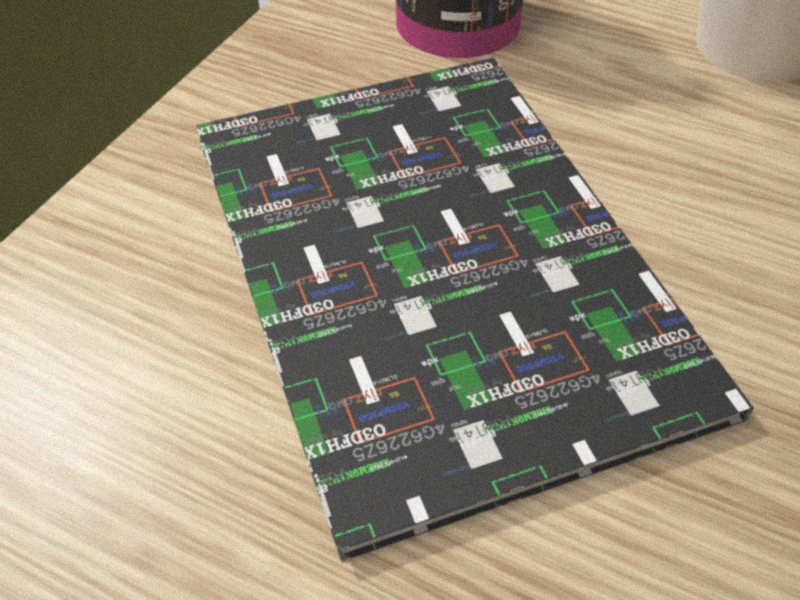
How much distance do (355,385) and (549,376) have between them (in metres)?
0.07

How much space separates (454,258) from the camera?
340 millimetres

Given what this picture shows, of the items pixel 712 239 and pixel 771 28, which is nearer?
pixel 712 239

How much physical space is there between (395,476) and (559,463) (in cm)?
5.3

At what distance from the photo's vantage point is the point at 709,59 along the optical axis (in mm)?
436

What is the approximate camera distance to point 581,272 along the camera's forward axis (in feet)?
1.10

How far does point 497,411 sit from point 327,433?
0.188ft

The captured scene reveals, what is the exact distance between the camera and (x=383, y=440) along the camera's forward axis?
0.29 meters

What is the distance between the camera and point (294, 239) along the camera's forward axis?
347 mm

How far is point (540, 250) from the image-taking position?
0.34m

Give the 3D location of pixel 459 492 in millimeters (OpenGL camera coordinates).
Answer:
(19, -61, -275)

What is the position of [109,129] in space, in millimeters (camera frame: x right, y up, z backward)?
(-272, 159, -818)

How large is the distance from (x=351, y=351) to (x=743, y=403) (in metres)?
0.14

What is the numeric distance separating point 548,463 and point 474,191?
5.08 inches

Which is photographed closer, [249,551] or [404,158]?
[249,551]

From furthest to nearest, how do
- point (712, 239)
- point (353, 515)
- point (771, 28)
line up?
point (771, 28)
point (712, 239)
point (353, 515)

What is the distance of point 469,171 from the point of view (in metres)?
0.37

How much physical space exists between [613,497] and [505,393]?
49mm

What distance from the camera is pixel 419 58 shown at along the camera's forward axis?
0.44 meters

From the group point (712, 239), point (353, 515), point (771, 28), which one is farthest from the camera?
point (771, 28)

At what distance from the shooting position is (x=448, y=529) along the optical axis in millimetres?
277

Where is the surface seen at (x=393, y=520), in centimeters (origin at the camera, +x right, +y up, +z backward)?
(-0.2, -6.8, -26.9)
